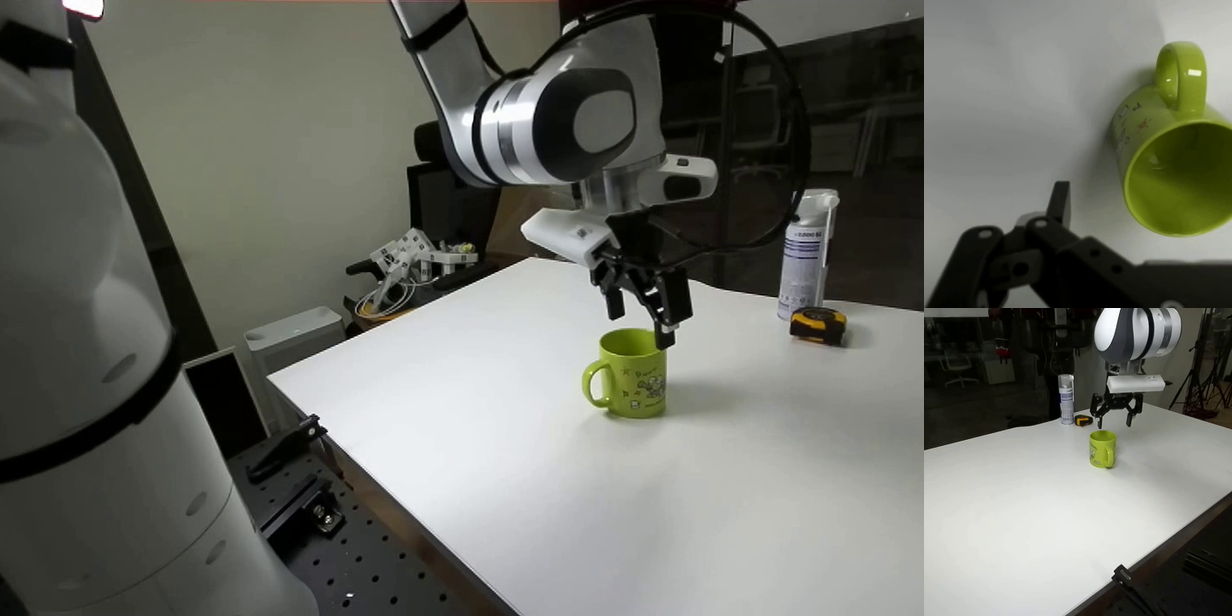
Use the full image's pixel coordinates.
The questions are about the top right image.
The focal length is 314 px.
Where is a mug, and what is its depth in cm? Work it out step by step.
Pixel: (1189, 171)
Edges: (1142, 87), (1218, 227)
Size in the image = √((1218 - 1142)² + (227 - 87)²) = 159 px
Physical size ≈ 11.8 cm
Distance = focal length · physical size / size in the image = 314 · 11.8 / 159 = 23.3 cm
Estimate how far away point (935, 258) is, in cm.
33.5
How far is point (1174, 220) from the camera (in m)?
0.223
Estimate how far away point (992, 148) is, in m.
0.280
